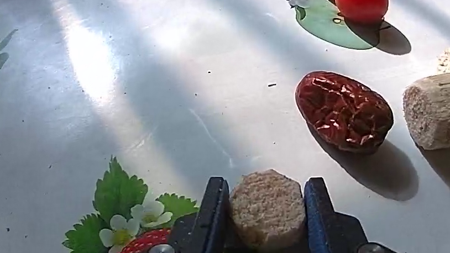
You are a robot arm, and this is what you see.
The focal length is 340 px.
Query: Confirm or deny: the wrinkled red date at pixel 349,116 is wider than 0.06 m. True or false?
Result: False
